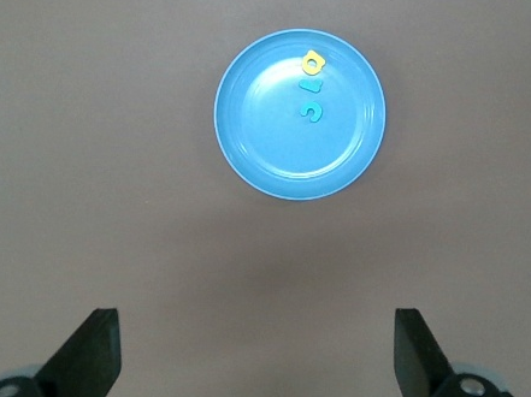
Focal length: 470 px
**0.8 m forward along the gripper axis — would that still leave it short of the blue plate at x=260, y=131?**
No

**Which way, up or down in the wrist camera picture, should the jaws move so they point straight at the blue plate at x=260, y=131?**
Up

